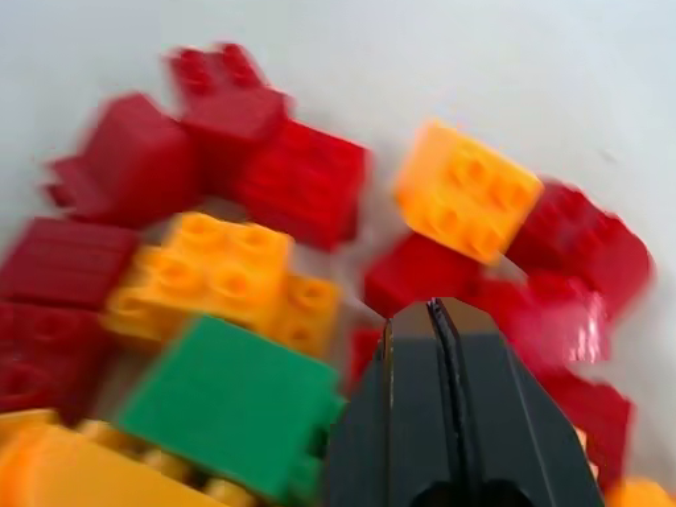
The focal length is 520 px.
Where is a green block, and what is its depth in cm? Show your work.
Position in the image: (234, 402)
Endpoints: (154, 366), (317, 441)
Apparent size = sqrt((317 - 154)^2 + (441 - 366)^2) = 179 px
Physical size ≈ 3.7 cm
Distance = focal length * physical size / apparent size = 520 * 3.7 / 179 = 10.7 cm
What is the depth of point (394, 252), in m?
0.150
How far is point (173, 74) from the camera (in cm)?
17.3
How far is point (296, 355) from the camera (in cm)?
11.5
